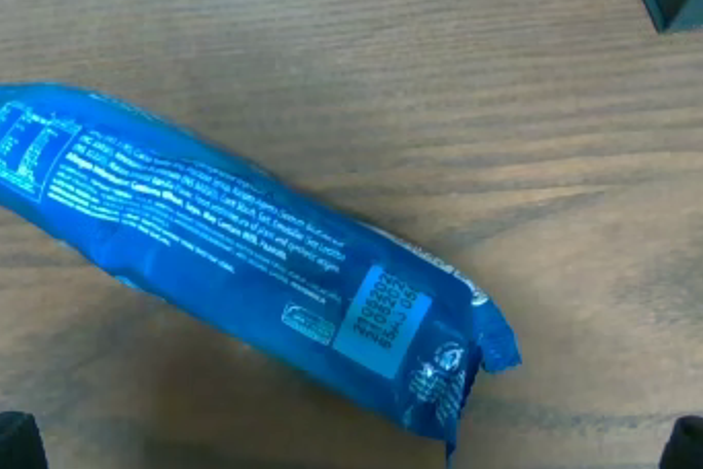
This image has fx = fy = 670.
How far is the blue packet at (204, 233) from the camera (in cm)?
18.2
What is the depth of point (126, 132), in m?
0.184
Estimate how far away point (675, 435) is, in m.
0.091
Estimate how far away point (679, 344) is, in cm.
20.0
